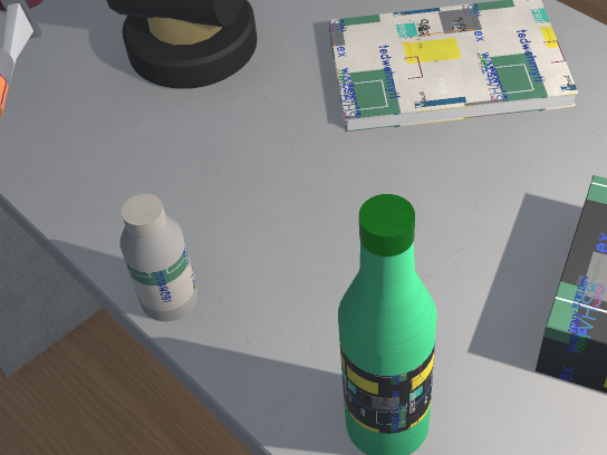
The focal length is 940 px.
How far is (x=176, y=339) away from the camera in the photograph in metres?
0.738

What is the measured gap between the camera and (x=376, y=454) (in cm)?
65.7

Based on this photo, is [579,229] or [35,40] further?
[35,40]

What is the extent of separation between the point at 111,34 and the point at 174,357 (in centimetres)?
41.1

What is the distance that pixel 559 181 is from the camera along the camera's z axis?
814 millimetres

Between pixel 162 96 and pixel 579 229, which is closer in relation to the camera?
pixel 579 229

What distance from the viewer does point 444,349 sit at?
715 mm

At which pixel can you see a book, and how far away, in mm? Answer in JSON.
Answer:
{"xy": [449, 65], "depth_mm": 894}

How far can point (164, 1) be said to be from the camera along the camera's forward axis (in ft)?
2.819

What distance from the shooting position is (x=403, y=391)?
58.9 centimetres

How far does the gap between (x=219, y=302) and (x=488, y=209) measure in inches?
9.47

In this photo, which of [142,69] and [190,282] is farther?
[142,69]

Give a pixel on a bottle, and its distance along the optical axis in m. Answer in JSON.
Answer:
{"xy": [387, 336], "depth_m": 0.547}

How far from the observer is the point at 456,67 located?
891 mm

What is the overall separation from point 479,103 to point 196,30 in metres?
0.275

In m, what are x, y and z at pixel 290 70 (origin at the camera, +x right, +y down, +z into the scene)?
(-0.013, -0.154, 0.930)

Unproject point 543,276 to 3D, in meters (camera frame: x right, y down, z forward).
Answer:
(0.192, 0.039, 0.752)

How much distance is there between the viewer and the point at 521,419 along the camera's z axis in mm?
673

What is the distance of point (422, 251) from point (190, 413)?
1056 mm
